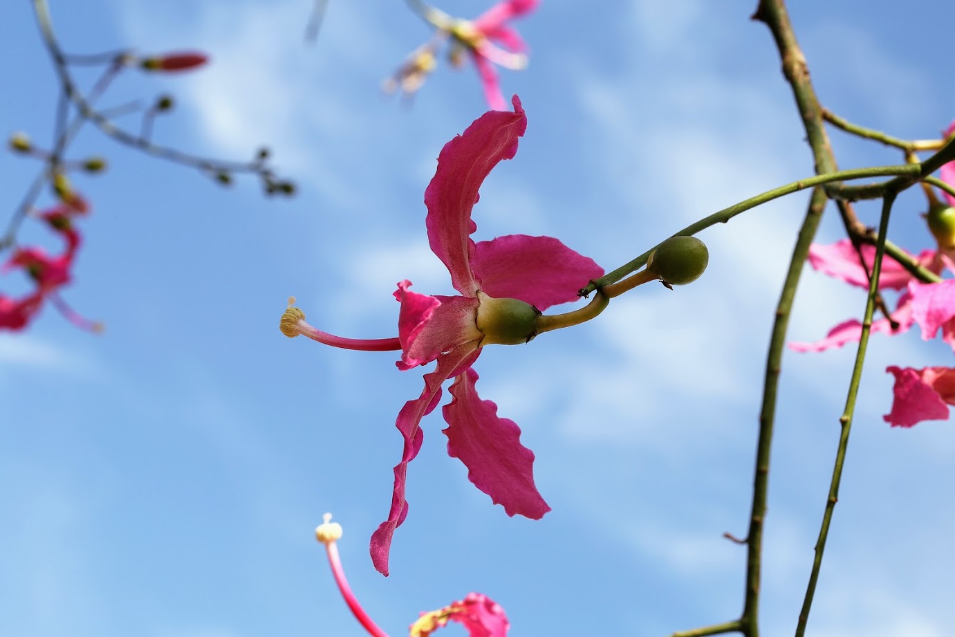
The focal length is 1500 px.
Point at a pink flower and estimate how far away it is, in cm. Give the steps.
Position in the image: (469, 322)
Edges: (385, 574), (515, 97)
Span in the image = √((515 − 385)² + (574 − 97)²) = 494 px
Physical span ≈ 13.8 cm
Depth = focal length × physical span ÷ span in the image = 1500 × 13.8 ÷ 494 = 41.9 cm
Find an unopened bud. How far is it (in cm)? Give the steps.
Position in the image: (679, 260)
Edges: (646, 268), (709, 252)
Span in the image = √((709 − 646)² + (268 − 252)²) = 65 px
Physical span ≈ 1.6 cm
Depth = focal length × physical span ÷ span in the image = 1500 × 1.6 ÷ 65 = 36.9 cm
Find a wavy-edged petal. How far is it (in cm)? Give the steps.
Position in the image: (413, 446)
Edges: (375, 568), (467, 343)
Span in the image = √((467 − 375)² + (568 − 343)²) = 243 px
Physical span ≈ 6.6 cm
Depth = focal length × physical span ÷ span in the image = 1500 × 6.6 ÷ 243 = 40.7 cm
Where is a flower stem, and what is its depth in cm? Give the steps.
Position in the image: (751, 205)
Edges: (581, 290), (917, 164)
Span in the image = √((917 − 581)² + (290 − 164)²) = 359 px
Physical span ≈ 9.2 cm
Depth = focal length × physical span ÷ span in the image = 1500 × 9.2 ÷ 359 = 38.4 cm
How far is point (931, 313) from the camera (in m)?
0.473
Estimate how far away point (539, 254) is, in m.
0.438
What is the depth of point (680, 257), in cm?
36.6
